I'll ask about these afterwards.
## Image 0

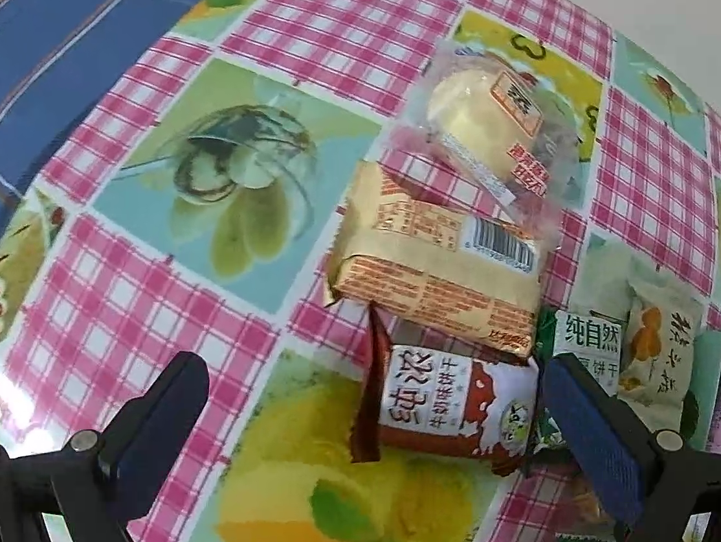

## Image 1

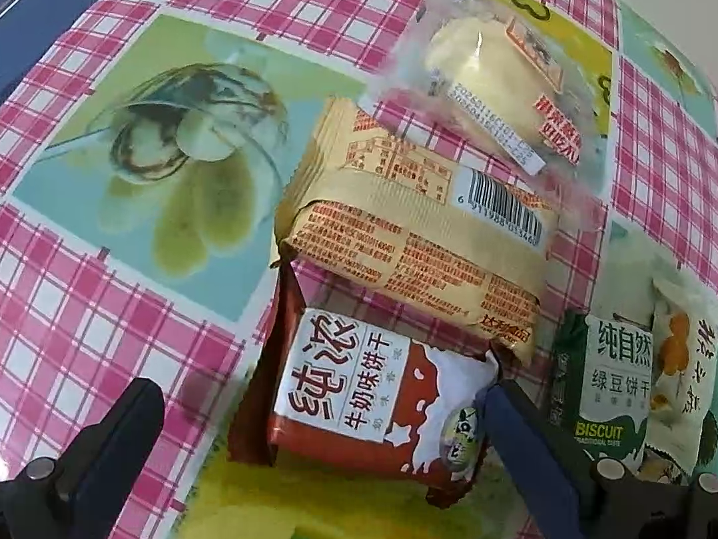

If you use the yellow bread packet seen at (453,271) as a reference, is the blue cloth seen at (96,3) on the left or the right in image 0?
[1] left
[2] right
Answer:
[1]
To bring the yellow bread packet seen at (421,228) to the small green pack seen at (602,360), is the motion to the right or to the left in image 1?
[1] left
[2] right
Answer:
[2]
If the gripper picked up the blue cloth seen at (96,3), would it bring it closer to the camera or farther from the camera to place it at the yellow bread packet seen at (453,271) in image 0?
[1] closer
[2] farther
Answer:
[1]
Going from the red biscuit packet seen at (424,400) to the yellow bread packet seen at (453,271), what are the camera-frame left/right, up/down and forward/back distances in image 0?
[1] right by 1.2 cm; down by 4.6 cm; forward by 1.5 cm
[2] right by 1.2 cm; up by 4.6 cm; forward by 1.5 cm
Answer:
[2]
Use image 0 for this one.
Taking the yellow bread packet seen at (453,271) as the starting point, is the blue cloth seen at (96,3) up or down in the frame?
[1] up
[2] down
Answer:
[1]
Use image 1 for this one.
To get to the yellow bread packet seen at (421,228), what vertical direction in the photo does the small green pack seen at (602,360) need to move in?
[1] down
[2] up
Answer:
[2]
